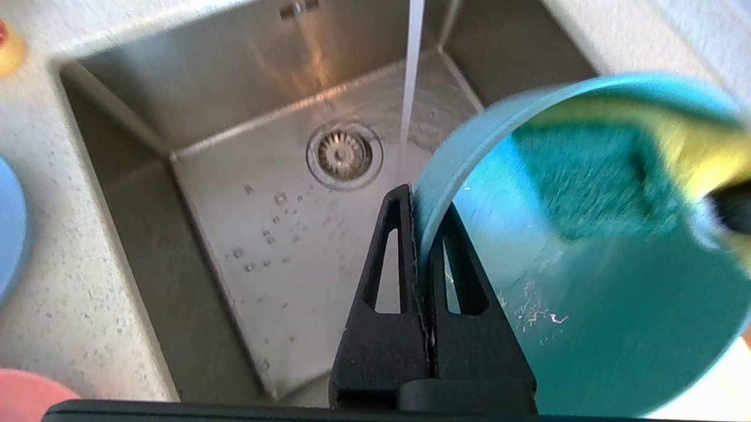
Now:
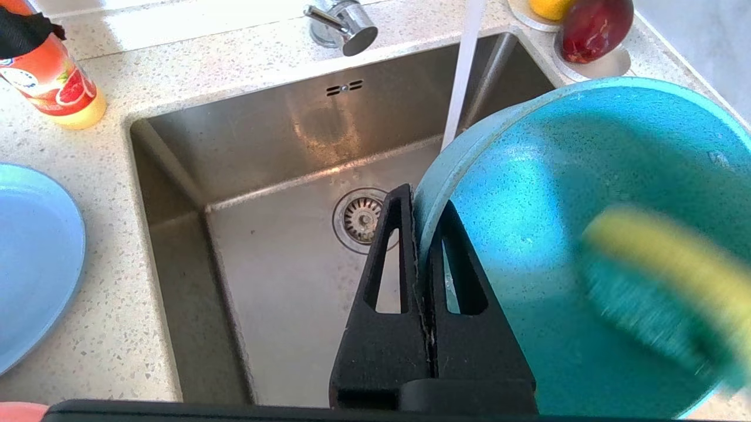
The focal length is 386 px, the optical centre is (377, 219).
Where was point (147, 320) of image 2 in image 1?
[110, 276]
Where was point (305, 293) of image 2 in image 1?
[285, 234]
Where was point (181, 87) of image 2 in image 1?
[108, 18]
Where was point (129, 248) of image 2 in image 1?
[79, 205]
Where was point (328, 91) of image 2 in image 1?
[282, 14]
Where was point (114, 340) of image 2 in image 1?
[79, 299]
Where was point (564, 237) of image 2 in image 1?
[528, 144]
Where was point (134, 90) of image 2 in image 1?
[53, 25]
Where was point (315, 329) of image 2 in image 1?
[300, 269]
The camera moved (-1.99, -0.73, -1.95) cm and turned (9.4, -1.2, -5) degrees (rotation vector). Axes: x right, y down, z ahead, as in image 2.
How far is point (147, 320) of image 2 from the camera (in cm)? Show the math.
Same point in image 1: (110, 276)
Lens distortion: small
Without the rotation = (110, 276) rotated by (-9.4, 1.2, 5) degrees = (106, 317)
Shift in x = 106 - 147 = -41 px
Pixels from centre = 106 - 377 = -271 px
Depth = (focal length · move right - pixels from centre · move ahead) / shift = (386 · (-1.99) - (-271) · (-1.95)) / (-41) = (-768.14 - 528.45) / (-41) = -1296.59 / (-41) = 31.6 cm
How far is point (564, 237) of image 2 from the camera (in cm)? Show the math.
Same point in image 1: (528, 144)
Lens distortion: small
Without the rotation = (528, 144) rotated by (-9.4, 1.2, 5) degrees = (538, 221)
Shift in x = 538 - 564 = -26 px
Pixels from centre = 538 - 377 = 161 px
Depth = (focal length · move right - pixels from centre · move ahead) / shift = (386 · (-1.99) - 161 · (-1.95)) / (-26) = (-768.14 - (-313.95)) / (-26) = -454.19 / (-26) = 17.5 cm
